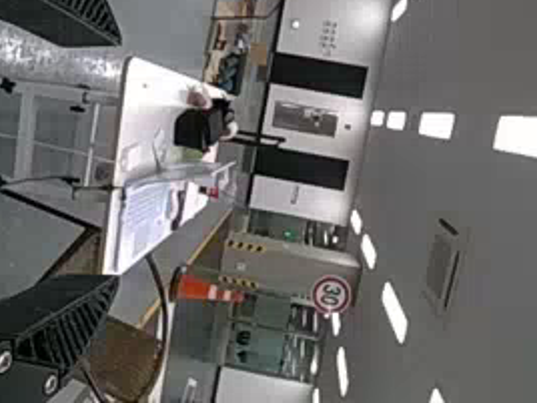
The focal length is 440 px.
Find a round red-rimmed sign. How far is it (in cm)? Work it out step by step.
Location: (331, 287)
Endpoints: (313, 294), (351, 294)
Span in pixels = 351 - 313 = 38 px
True span: about 45.7 cm
Distance = focal length * true span / span in pixels = 440 * 45.7 / 38 = 529.2 cm
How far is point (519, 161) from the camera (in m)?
3.080
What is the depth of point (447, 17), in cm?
540.4
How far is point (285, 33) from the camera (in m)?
9.042
